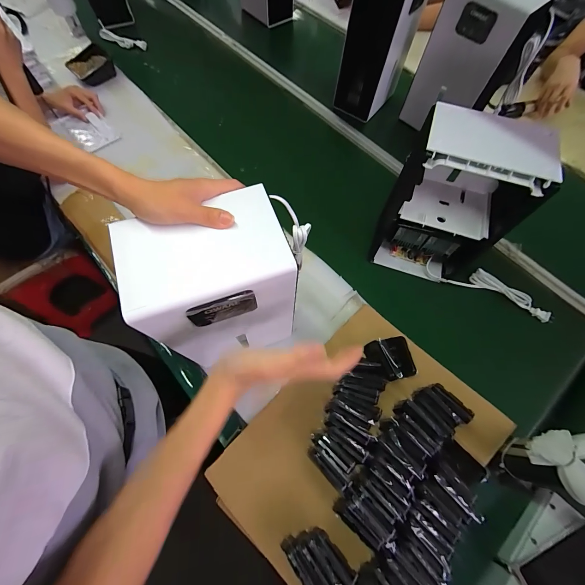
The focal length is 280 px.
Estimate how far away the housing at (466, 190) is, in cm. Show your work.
Edge pixels: (507, 117), (430, 280)
Physical span: about 38.5 cm
Span in pixels = sqrt((507 - 430)^2 + (280 - 117)^2) = 180 px
Distance = focal length * physical span / span in pixels = 280 * 38.5 / 180 = 59.9 cm
